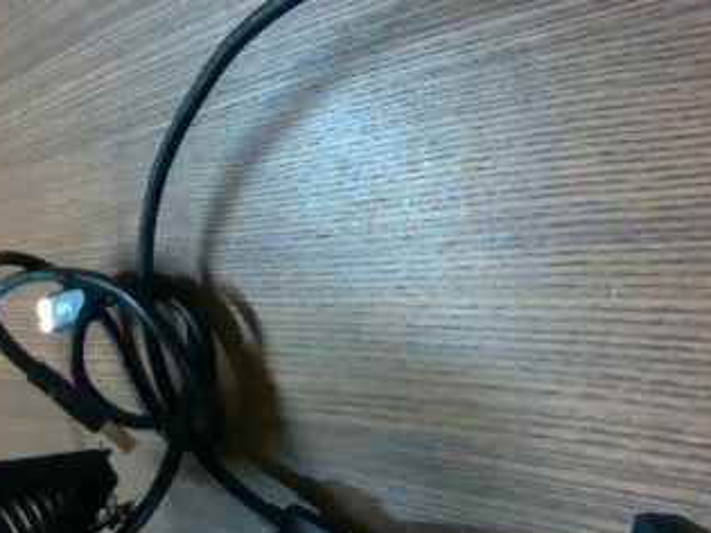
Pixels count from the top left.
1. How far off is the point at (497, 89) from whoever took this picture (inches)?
Around 7.6 in.
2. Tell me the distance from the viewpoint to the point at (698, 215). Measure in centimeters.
Around 16.7 cm.
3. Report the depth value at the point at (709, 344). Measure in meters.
Around 0.168 m.
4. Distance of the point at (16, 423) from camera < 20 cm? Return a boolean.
False
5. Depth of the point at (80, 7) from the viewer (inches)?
Around 11.6 in.
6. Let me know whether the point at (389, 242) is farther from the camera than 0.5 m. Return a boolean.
False
